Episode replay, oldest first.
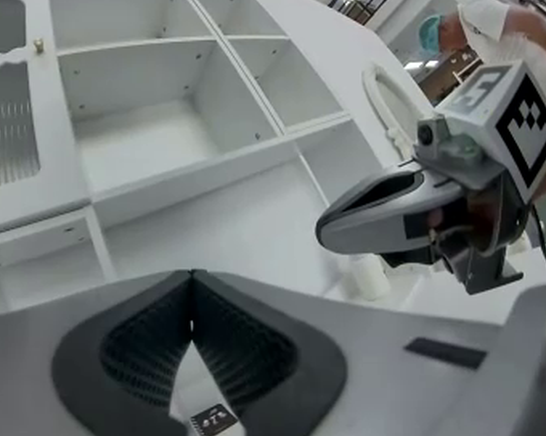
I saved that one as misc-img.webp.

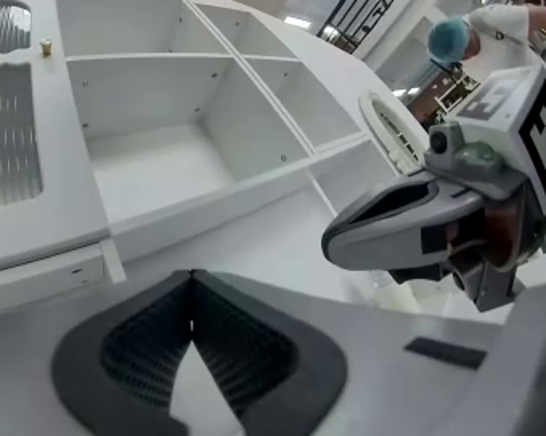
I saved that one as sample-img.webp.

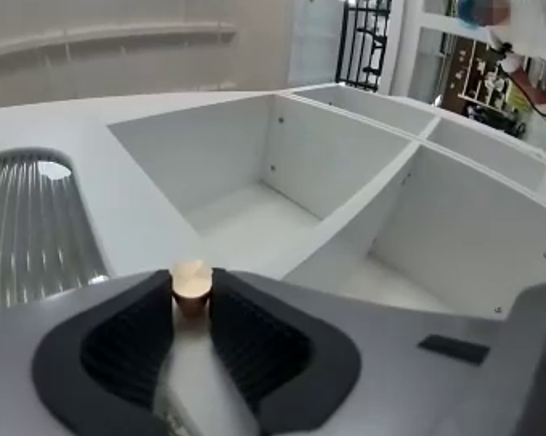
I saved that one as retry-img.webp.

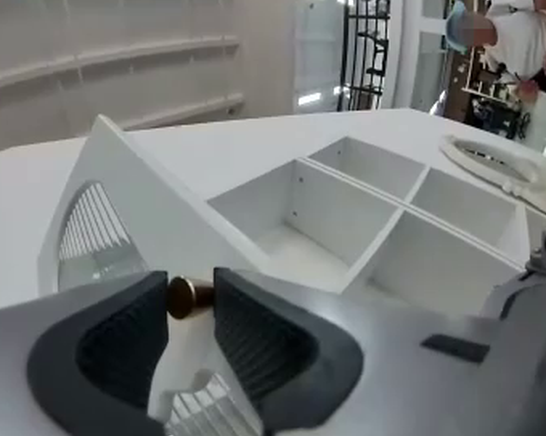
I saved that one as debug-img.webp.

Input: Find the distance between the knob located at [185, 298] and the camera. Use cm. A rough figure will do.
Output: 11
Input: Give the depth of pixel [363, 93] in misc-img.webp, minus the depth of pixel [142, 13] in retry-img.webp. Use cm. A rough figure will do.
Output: -145
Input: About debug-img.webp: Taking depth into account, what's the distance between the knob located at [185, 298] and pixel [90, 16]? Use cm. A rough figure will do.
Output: 466
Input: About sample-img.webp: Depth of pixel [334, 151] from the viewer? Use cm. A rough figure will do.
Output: 55
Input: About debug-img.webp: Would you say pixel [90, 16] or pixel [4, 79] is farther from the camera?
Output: pixel [90, 16]
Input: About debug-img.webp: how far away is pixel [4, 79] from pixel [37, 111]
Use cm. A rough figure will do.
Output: 80
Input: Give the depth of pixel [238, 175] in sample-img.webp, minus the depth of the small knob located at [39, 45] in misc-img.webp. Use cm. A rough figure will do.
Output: 44
